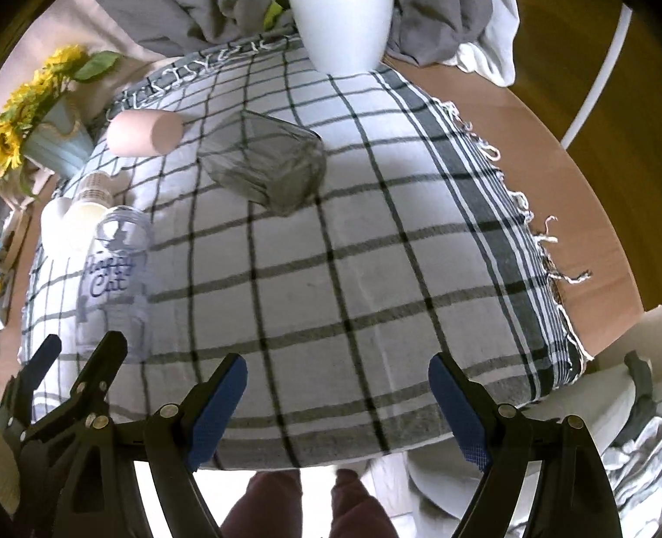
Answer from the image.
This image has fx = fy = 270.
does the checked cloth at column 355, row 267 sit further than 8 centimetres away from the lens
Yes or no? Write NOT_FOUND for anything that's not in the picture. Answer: yes
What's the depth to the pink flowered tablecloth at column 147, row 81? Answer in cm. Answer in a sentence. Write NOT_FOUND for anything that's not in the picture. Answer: NOT_FOUND
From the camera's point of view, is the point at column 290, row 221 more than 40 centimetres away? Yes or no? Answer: no
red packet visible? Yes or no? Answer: no
